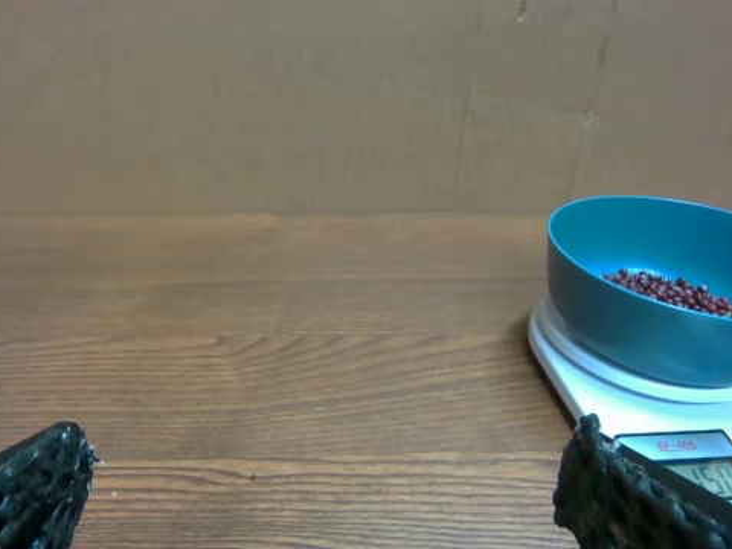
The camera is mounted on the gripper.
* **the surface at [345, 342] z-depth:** 39 cm.
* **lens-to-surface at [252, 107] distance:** 55 cm.
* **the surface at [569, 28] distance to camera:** 54 cm.
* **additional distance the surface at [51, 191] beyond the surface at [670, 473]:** 50 cm.
